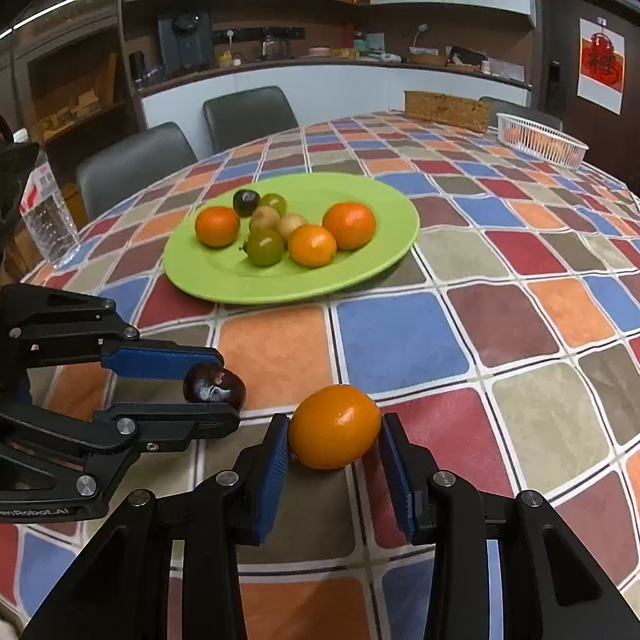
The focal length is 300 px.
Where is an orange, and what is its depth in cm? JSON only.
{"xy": [334, 427], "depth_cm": 10.7}
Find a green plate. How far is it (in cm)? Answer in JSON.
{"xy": [379, 245], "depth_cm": 20.7}
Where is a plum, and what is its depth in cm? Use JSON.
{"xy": [214, 388], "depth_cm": 12.2}
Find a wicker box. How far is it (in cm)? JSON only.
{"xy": [446, 111], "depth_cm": 64.8}
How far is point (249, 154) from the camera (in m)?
0.486
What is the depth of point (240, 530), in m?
0.064
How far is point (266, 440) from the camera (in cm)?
9.8
